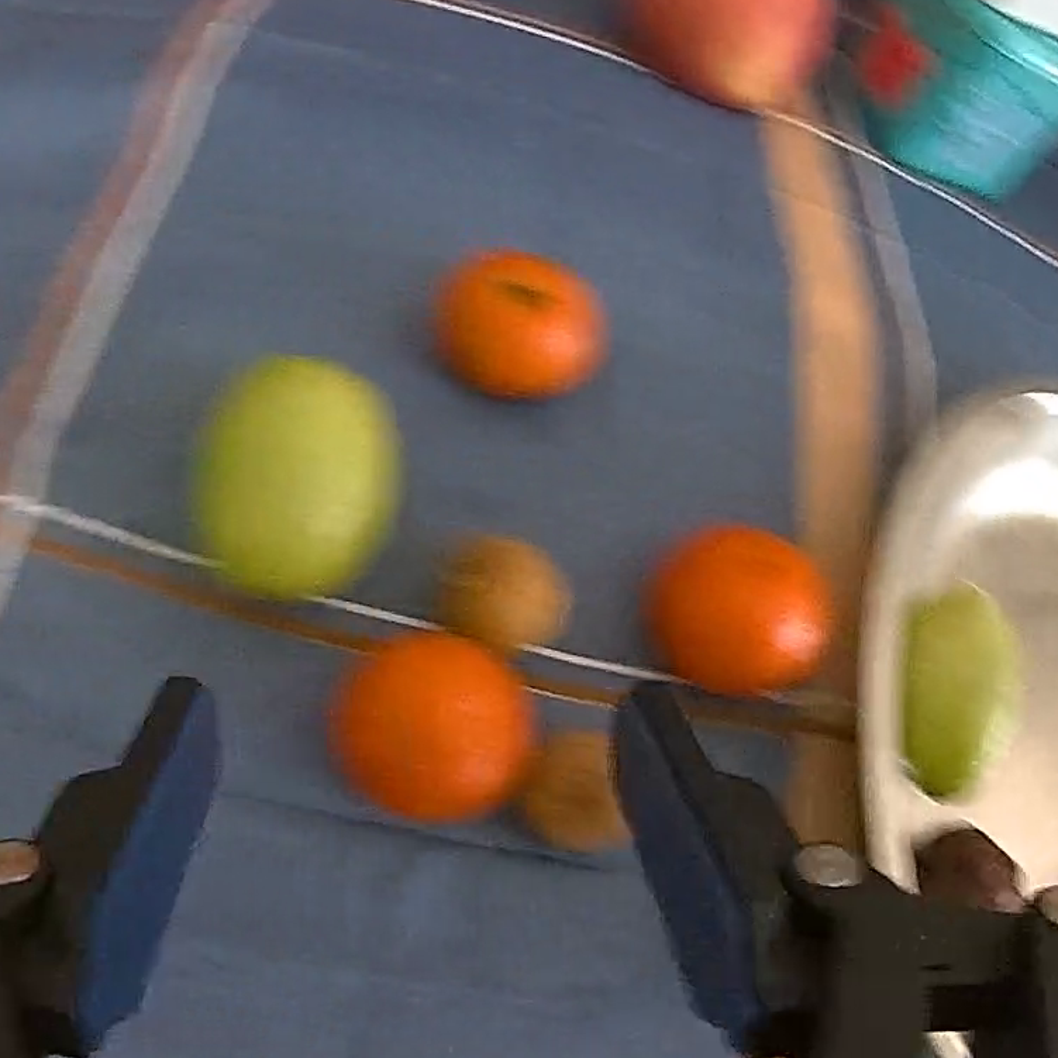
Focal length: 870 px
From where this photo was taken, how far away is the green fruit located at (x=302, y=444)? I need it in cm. 16.8 cm
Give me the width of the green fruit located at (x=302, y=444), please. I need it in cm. 4.2 cm
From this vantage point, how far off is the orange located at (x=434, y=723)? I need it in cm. 15.3 cm
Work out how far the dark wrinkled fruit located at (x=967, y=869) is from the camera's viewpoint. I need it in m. 0.153 m
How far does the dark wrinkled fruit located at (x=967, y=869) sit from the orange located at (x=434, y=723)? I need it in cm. 13.2 cm
